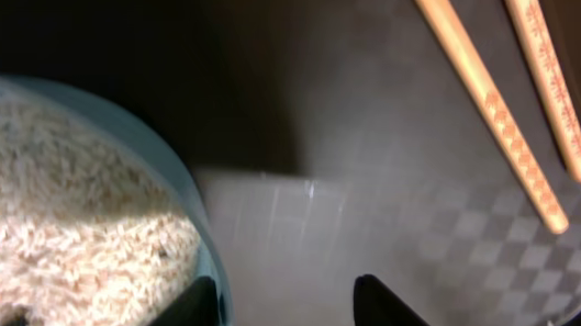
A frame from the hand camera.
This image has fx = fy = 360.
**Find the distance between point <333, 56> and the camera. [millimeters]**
It's 112 mm away.

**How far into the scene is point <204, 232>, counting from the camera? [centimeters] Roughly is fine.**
Point <204, 232> sits about 12 cm away.

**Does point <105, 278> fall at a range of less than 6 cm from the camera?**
No

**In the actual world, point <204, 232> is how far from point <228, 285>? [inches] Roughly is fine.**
Straight line: 1 in.

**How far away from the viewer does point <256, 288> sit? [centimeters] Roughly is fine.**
I'd estimate 14 cm.

